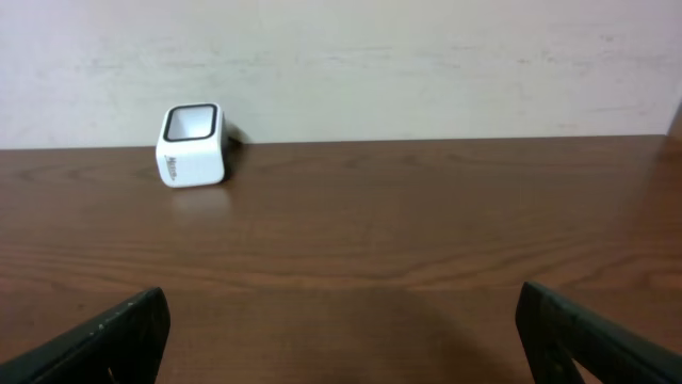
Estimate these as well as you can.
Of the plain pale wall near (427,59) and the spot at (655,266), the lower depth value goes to the spot at (655,266).
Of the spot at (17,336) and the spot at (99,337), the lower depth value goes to the spot at (99,337).
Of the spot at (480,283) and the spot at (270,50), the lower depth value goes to the spot at (480,283).
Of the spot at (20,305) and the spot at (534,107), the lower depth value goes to the spot at (20,305).
